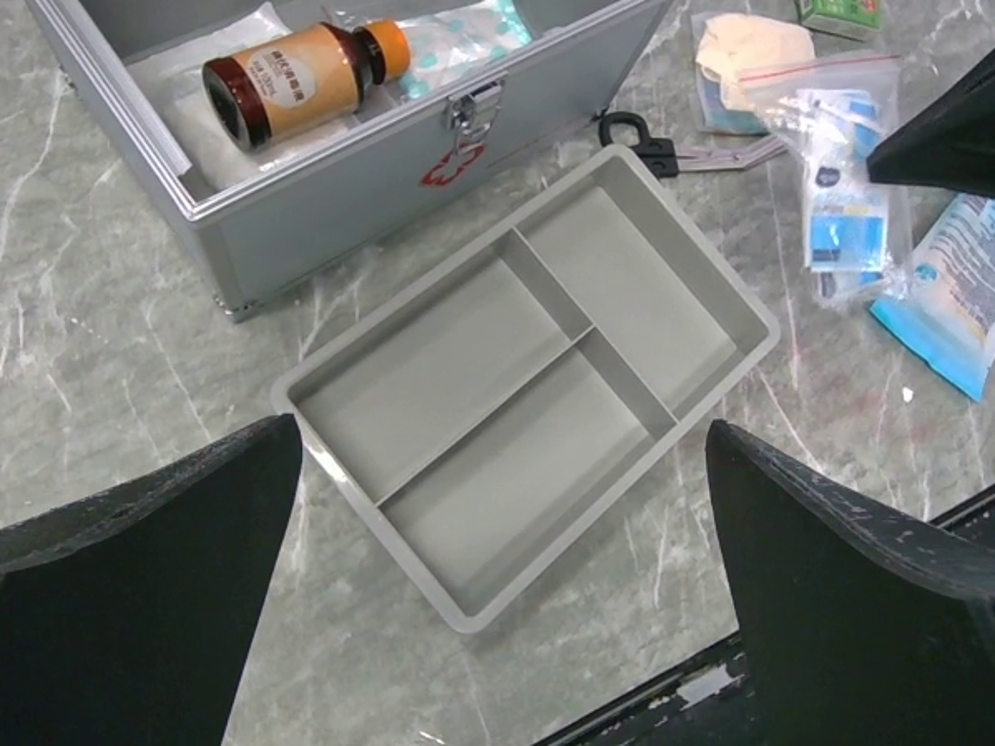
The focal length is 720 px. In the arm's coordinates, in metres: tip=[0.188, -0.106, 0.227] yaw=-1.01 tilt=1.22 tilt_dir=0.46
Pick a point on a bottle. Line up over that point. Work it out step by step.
Bottle: at (294, 82)
Going straight down, the gripper lands at: (398, 523)
Offset right in the picture ≈ -0.068 m
Offset up in the picture ≈ 0.196 m
Picture right, in the arm's axes = (cos(yaw), sin(yaw)) = (cos(-1.01), sin(-1.01)) = (0.532, -0.847)
Picture up, in the arm's axes = (-sin(yaw), cos(yaw)) = (0.847, 0.532)
Move = offset right × picture right + offset up × picture up = -0.068 × (0.532, -0.847) + 0.196 × (0.847, 0.532) = (0.130, 0.162) m
New position = tip + move = (0.188, -0.106) + (0.130, 0.162) = (0.318, 0.056) m
Distance to move = √(0.130² + 0.162²) = 0.208 m
Lined up already (within 0.02 m)? 0.208 ≥ 0.02, so no
